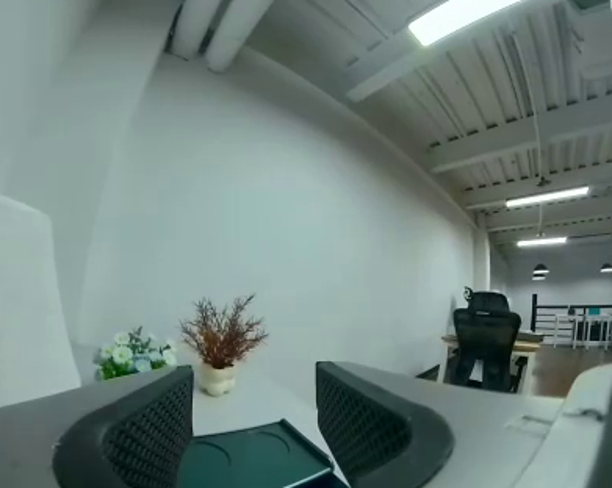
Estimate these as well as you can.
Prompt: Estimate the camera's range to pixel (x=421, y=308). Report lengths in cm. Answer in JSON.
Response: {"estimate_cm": 258}

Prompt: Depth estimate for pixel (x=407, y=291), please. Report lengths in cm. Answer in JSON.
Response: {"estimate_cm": 238}

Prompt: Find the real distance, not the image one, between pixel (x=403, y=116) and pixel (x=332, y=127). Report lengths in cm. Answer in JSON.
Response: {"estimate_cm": 100}

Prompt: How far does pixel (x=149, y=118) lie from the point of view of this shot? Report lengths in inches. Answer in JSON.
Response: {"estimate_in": 37}

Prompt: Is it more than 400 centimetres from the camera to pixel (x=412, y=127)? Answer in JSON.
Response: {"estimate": false}

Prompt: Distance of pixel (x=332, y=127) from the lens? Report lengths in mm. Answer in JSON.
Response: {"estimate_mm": 1801}

